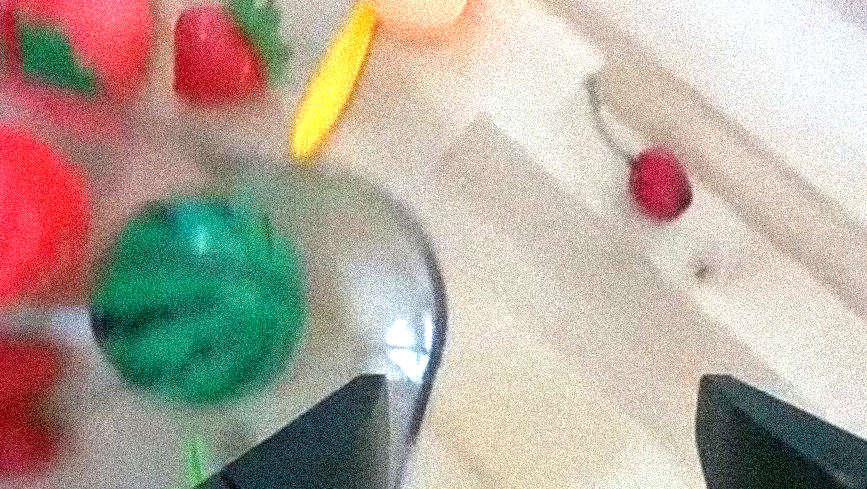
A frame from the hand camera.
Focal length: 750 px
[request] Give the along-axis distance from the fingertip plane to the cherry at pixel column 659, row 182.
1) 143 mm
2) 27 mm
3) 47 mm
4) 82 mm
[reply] 1) 143 mm
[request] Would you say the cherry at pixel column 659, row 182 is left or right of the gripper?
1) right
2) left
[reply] 1) right
